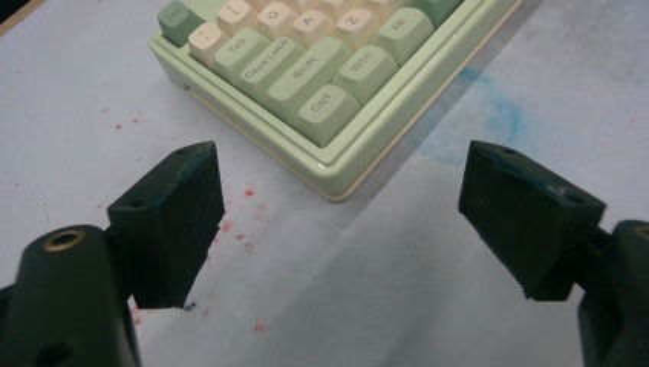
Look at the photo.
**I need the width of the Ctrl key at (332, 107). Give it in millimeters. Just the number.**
22

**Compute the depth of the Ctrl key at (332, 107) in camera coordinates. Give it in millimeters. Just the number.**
123

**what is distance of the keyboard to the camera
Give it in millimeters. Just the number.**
133

